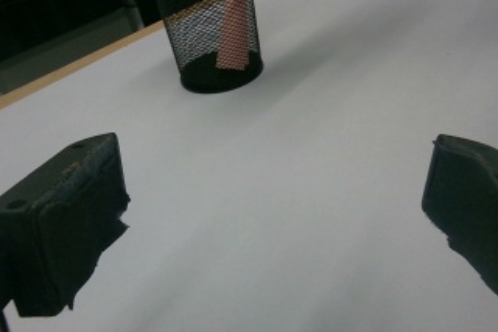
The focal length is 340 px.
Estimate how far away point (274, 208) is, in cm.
19.5
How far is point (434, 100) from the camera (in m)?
0.25
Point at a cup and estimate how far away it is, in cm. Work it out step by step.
Location: (193, 28)
Opposite edges: (168, 36), (256, 24)
Size in the image = √((256 − 168)² + (36 − 24)²) = 89 px
True size ≈ 7.7 cm
Distance = focal length × true size ÷ size in the image = 340 × 7.7 ÷ 89 = 29.4 cm
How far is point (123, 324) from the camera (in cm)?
15.3
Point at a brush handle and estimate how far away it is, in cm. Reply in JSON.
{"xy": [234, 22], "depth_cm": 28.0}
